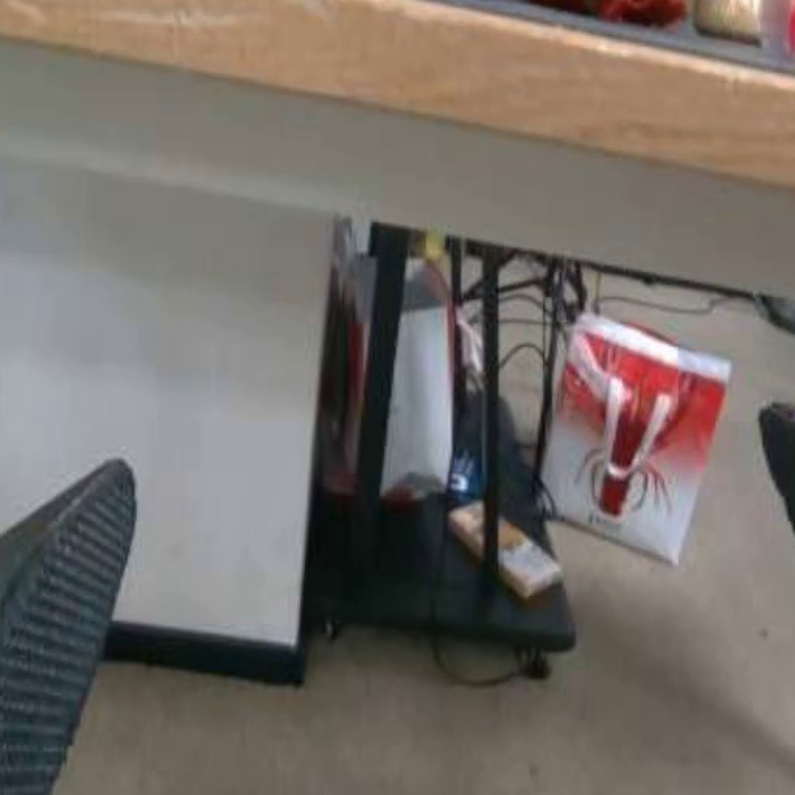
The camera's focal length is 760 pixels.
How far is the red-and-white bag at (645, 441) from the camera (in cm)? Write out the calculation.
Real span ≈ 28.4 cm
Opposite edges: (552, 415), (707, 459)
Span in pixels = √((707 - 552)² + (459 - 415)²) = 161 px
Depth = focal length · real span / span in pixels = 760 · 28.4 / 161 = 134.1 cm
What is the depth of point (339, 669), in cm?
108.0
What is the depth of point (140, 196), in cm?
83.9
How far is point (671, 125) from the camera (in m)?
0.195
